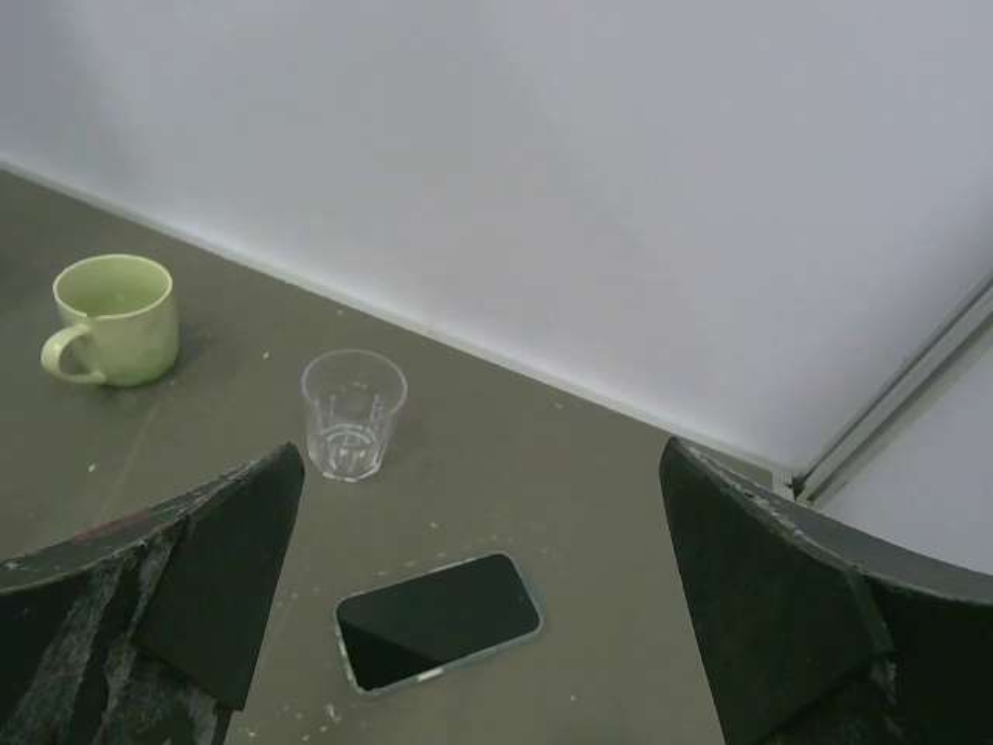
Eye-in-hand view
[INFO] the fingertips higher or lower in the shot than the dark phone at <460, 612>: higher
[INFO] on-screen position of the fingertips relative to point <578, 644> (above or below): above
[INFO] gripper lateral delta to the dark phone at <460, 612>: 2.4 centimetres to the left
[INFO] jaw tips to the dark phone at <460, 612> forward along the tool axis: 7.9 centimetres
